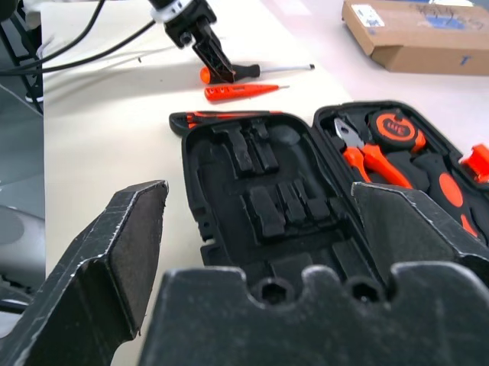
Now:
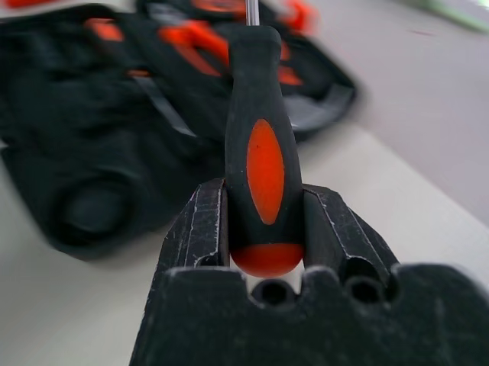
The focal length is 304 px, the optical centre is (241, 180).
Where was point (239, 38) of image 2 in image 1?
moved
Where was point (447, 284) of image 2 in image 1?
on the gripper
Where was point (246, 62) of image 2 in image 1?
moved
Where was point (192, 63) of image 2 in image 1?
hidden
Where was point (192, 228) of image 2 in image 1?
on the gripper
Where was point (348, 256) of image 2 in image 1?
on the gripper
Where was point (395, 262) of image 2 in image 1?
on the gripper
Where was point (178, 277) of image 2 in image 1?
on the gripper
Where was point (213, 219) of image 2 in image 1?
on the gripper
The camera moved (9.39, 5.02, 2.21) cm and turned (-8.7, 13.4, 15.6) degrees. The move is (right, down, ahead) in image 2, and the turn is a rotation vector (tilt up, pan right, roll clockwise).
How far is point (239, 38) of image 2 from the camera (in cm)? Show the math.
Same point in image 1: it moved, so can't triangulate
Depth: about 11.0 cm
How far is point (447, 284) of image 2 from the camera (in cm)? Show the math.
Same point in image 1: it moves with the camera, so can't triangulate
Depth: about 6.0 cm
